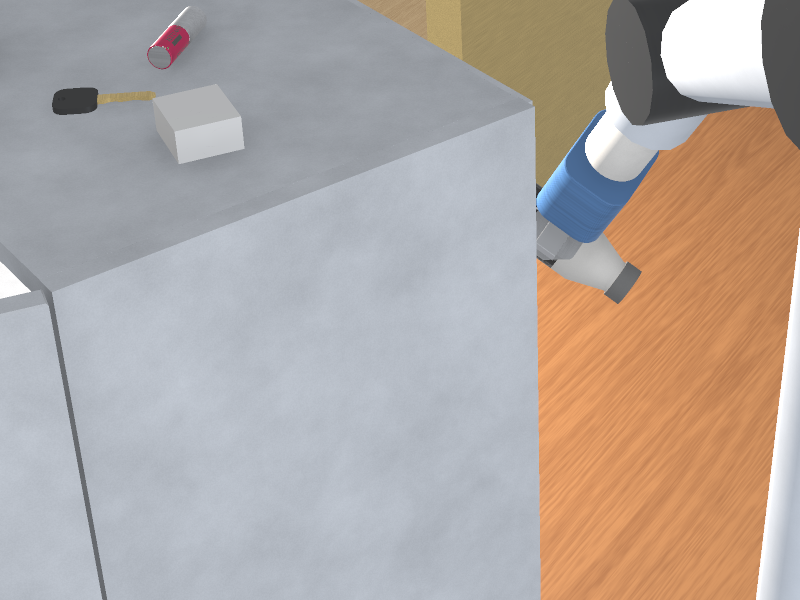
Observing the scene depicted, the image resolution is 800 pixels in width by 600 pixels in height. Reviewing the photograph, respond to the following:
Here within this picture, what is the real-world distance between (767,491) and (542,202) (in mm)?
495

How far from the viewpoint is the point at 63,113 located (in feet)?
3.182

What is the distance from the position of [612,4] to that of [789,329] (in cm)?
35.3

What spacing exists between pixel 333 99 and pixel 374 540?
239mm

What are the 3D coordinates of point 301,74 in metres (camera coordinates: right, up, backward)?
(-0.052, 0.118, -0.995)

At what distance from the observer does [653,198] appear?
214.3 cm

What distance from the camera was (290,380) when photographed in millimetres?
936

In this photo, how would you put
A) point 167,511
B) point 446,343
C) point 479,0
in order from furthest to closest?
1. point 479,0
2. point 446,343
3. point 167,511

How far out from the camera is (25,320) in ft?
2.700

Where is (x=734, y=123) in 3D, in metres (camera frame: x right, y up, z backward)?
(0.402, 0.212, -2.280)

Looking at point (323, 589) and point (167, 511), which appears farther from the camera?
point (323, 589)

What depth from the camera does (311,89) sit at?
98.0 cm

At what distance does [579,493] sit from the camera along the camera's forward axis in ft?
5.631

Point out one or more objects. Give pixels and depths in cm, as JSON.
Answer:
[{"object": "battery", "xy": [176, 37], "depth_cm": 101.1}, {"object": "block", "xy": [198, 123], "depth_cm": 91.7}]

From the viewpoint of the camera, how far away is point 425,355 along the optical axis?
98.4cm

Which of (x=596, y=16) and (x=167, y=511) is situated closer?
(x=167, y=511)

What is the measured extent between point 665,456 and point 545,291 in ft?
0.985

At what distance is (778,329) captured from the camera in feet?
6.287
